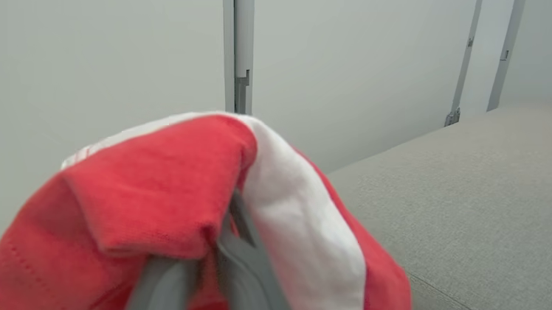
**Question:** Between the spot at <460, 224> and the spot at <392, 1>, how far is it in cm?
**Answer:** 75.3

**Question:** Between the spot at <525, 12> and the spot at <274, 47>, how far is it in cm?
**Answer:** 95.8

**Question:** Between the spot at <442, 60> and the spot at <228, 37>, how far is it in cm?
**Answer:** 95.0

**Question:** Depth-wise, which is further back, the spot at <442, 60> or the spot at <460, 224>?
**Answer:** spot at <442, 60>

**Question:** Is the spot at <525, 12> nearer the camera than the spot at <274, 47>, or is it the reverse?
**Answer:** spot at <274, 47>

**Question:** distance camera the spot at <228, 37>
(in cm)
**Answer:** 72.2

